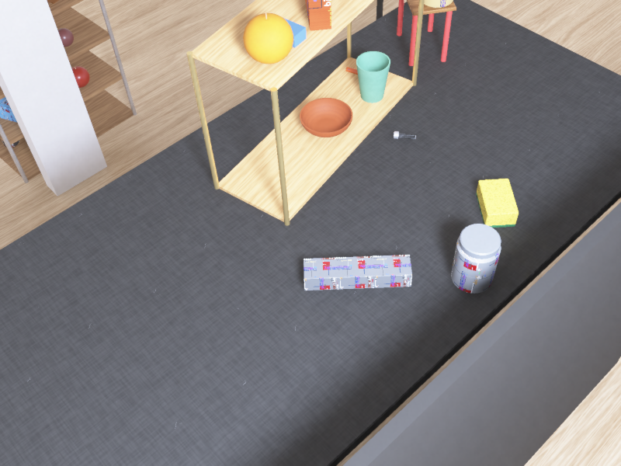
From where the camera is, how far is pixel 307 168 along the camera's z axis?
57.13 inches

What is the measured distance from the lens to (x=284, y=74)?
114.3 centimetres

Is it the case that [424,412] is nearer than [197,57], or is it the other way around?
[424,412]

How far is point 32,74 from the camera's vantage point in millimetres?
2357

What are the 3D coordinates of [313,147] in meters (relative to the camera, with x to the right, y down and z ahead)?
(0.006, -0.177, 1.490)

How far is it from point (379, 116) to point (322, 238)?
0.348 meters

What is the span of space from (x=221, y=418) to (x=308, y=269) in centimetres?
29.3

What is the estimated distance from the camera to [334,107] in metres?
1.540

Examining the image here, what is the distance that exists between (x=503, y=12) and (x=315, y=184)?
2324 mm

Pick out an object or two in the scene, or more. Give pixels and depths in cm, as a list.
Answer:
- cup (372, 80): 151.1 cm
- bowl (326, 117): 154.0 cm

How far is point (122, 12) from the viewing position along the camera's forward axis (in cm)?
348.3

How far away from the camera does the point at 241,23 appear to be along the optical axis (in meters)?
1.234

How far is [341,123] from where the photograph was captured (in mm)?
1526

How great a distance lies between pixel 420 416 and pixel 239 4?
9.735ft

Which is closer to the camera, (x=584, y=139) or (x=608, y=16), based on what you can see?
(x=584, y=139)

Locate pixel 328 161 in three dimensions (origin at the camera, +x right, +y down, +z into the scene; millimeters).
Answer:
(37, -144, 1461)

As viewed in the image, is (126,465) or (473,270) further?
(473,270)

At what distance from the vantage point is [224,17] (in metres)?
3.421
